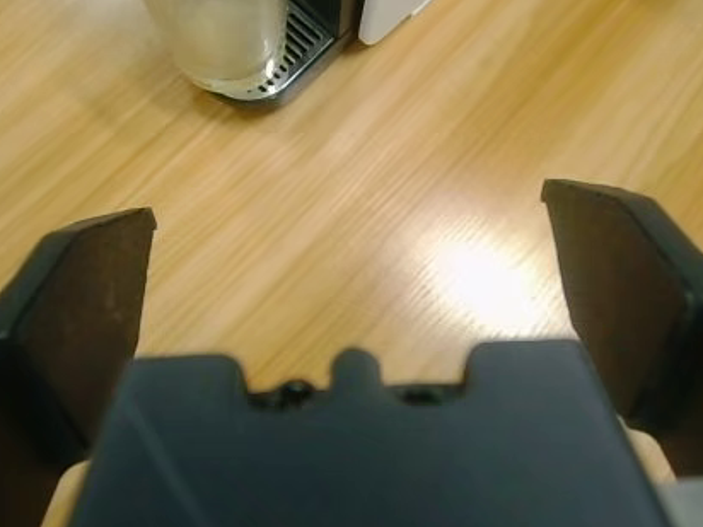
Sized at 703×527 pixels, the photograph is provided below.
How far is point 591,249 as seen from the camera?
0.106 m

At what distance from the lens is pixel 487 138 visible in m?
0.327

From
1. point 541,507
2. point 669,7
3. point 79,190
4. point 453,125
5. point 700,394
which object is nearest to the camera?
point 541,507

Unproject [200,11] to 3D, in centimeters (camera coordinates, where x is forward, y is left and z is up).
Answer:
(21.4, 6.5, 10.9)

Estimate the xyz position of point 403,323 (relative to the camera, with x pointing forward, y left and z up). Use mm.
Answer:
(297, -30, -35)

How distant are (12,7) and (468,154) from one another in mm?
298

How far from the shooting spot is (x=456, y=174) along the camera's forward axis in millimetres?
320

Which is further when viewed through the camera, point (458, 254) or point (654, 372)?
point (458, 254)

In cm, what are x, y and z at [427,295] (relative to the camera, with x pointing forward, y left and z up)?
(30.2, -4.5, -1.9)

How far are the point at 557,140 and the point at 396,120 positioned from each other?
10.7cm

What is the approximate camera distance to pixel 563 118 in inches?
13.28

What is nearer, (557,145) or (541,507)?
(541,507)

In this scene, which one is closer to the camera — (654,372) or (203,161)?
(654,372)

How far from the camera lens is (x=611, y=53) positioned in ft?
1.156

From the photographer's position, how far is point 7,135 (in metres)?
0.287

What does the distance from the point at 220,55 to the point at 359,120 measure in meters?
0.100

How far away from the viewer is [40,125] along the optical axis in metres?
0.291

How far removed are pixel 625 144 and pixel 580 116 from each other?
0.035m

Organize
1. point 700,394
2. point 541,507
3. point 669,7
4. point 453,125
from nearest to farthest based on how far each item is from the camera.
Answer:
point 541,507 < point 700,394 < point 453,125 < point 669,7

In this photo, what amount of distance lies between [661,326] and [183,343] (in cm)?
24.5

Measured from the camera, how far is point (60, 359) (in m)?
0.084

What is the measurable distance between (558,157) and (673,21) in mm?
148

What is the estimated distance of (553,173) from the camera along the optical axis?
32.9 cm
